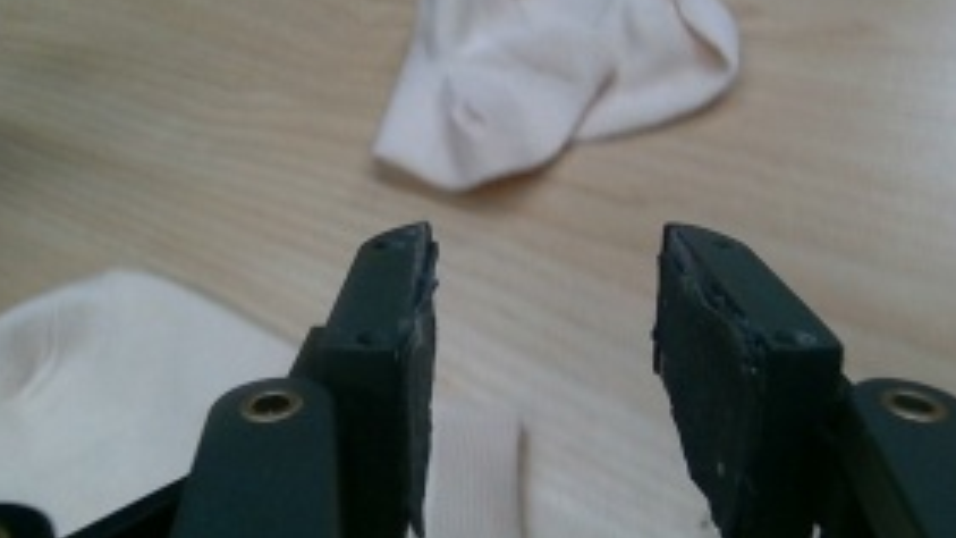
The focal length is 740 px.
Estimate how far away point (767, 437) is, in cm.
7.4
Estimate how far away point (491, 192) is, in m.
0.22
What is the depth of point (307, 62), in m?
0.28
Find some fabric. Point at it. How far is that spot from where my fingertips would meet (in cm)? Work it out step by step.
Where the fingertips would meet: at (547, 287), depth ≈ 11.2 cm
Fabric: at (583, 62), depth ≈ 23.5 cm
Forward = object depth − fingertip depth = 23.5 − 11.2 = 12.3 cm
Right of the fingertips ≈ 2.1 cm
Down from the fingertips ≈ -6.4 cm
Straight-line distance = √(forward² + right² + down²) = √(12.3² + 2.1² + (-6.4)²) = 14.0 cm
